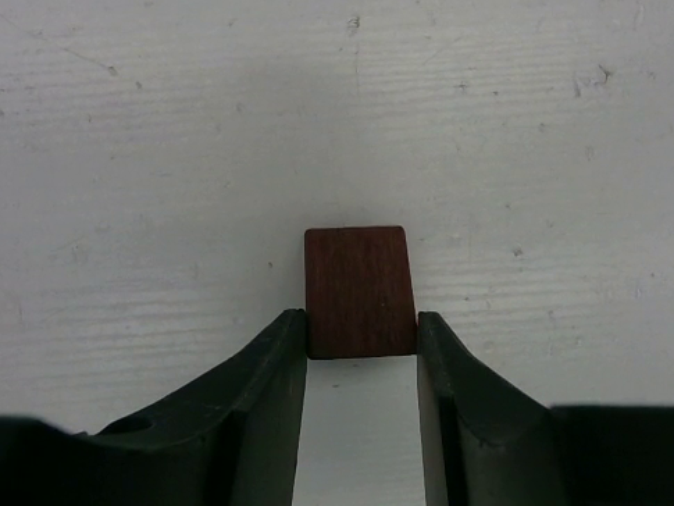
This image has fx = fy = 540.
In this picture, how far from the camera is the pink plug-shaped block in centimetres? can't see any pink plug-shaped block
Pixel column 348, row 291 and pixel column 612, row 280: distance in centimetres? roughly 8.9 cm
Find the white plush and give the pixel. no white plush in view
